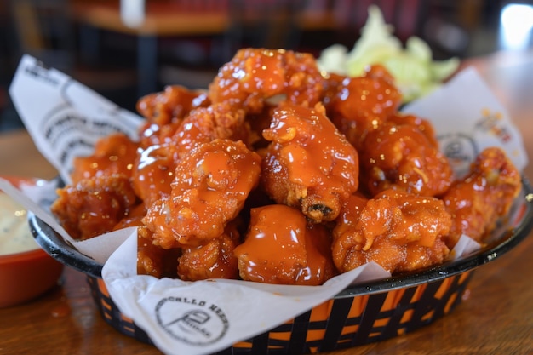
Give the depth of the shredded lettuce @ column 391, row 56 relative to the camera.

approx. 70.8 centimeters

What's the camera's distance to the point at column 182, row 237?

approx. 28.2 centimeters

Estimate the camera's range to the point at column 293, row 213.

approx. 29.4 centimeters

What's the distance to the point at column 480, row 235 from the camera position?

approx. 33.3 centimeters

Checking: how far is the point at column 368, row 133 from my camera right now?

approx. 33.8 centimeters

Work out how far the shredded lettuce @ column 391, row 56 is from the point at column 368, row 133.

approx. 38.3 centimeters

